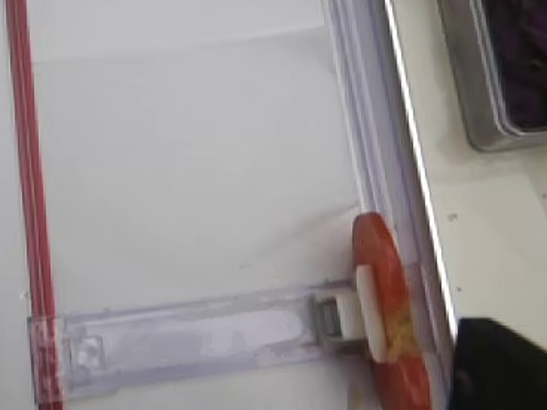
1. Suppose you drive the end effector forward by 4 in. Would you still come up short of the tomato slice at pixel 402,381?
yes
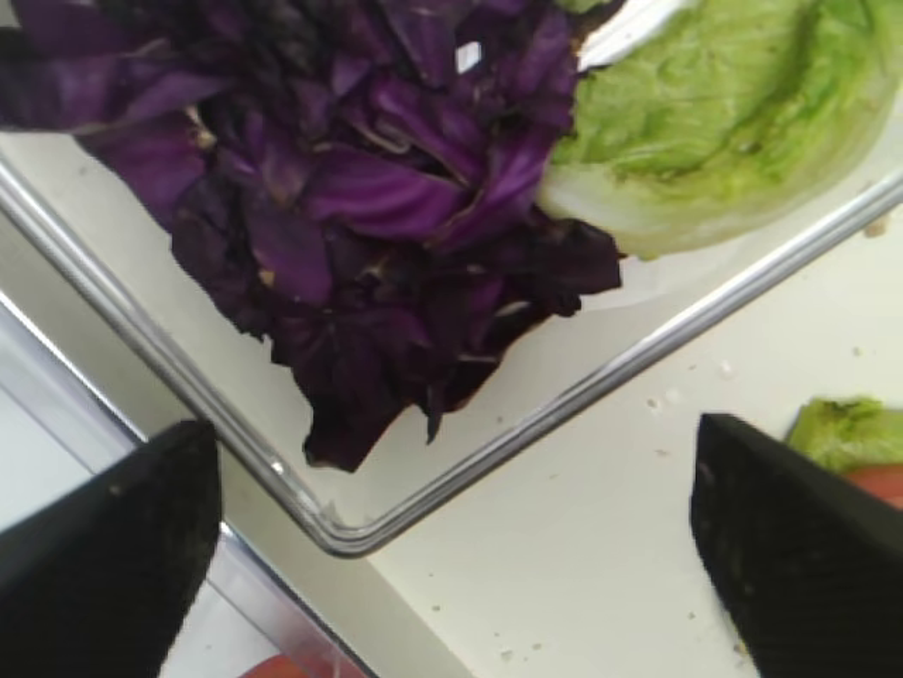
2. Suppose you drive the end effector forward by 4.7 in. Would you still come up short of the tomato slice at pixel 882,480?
no
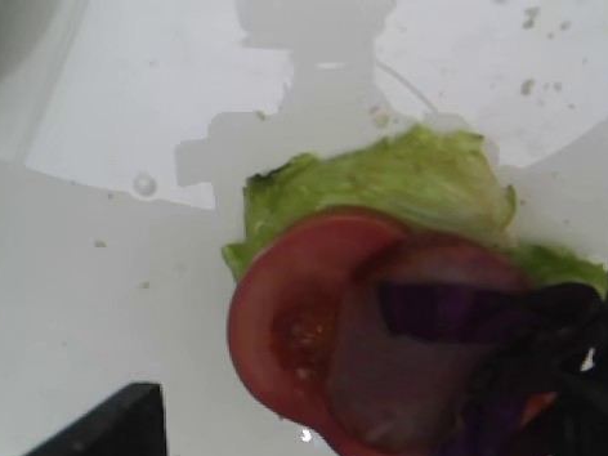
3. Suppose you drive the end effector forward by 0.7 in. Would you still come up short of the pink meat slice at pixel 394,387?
yes
